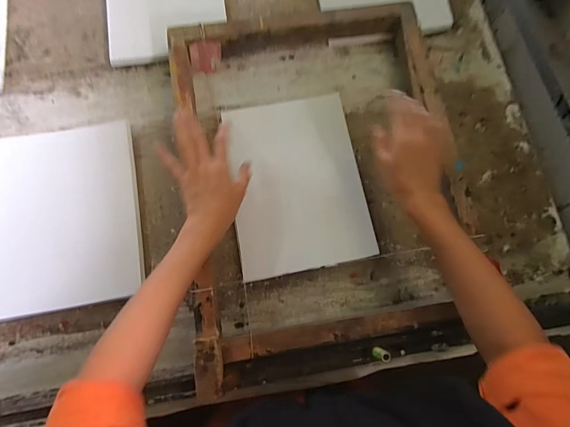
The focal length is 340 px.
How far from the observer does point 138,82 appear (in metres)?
0.573

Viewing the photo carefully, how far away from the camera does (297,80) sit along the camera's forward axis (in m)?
0.576

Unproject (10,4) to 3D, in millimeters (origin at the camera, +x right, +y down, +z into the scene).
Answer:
(-481, -366, 598)

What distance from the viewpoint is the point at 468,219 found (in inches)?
18.59

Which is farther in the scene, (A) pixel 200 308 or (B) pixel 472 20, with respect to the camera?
(B) pixel 472 20

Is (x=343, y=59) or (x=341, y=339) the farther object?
(x=343, y=59)

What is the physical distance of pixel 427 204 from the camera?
0.409 metres

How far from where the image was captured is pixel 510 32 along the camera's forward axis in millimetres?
904

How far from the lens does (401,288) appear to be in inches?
19.52

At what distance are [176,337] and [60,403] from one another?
19.1 centimetres

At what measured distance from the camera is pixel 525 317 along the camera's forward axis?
1.143 ft

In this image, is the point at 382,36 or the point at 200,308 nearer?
the point at 200,308

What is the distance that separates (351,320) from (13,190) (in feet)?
1.725

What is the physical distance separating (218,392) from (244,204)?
249 millimetres

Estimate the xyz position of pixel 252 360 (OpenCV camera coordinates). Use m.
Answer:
(-0.041, 0.188, 0.433)

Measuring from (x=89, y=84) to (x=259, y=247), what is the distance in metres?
0.399

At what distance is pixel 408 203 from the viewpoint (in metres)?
0.420

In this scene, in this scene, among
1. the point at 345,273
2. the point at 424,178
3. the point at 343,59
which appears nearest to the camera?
the point at 424,178

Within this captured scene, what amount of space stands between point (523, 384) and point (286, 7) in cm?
64.5

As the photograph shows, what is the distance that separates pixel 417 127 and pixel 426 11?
1.022 feet

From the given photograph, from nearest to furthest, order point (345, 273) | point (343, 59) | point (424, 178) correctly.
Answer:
point (424, 178)
point (345, 273)
point (343, 59)

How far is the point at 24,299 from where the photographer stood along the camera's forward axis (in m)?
0.478

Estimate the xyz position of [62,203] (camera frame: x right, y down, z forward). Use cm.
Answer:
(-33.9, -1.6, 51.7)
